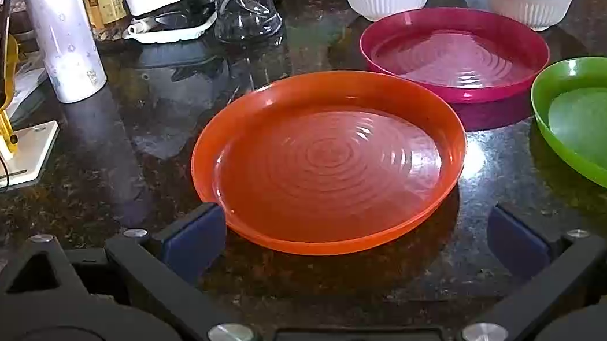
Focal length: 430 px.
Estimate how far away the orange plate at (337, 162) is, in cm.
28.1
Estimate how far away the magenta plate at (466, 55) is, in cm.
41.6
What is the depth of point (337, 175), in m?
0.283
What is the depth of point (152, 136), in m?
0.338
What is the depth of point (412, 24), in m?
0.475
